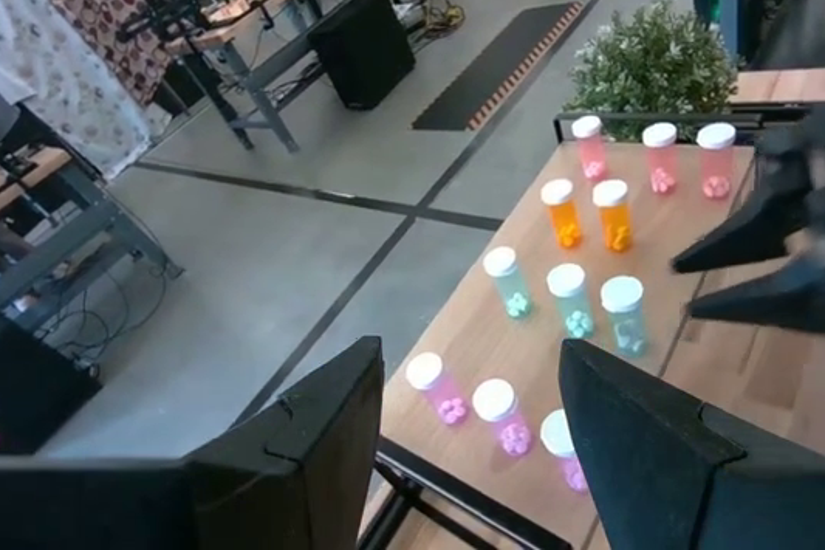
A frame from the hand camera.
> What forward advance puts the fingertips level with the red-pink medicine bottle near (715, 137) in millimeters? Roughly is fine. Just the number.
321
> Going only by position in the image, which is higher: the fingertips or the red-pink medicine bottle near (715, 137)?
the red-pink medicine bottle near (715, 137)
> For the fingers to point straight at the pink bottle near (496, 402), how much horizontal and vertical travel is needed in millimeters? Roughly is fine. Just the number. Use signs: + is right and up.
27, -124
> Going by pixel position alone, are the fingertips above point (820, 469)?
yes
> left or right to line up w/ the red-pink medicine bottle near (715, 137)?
right
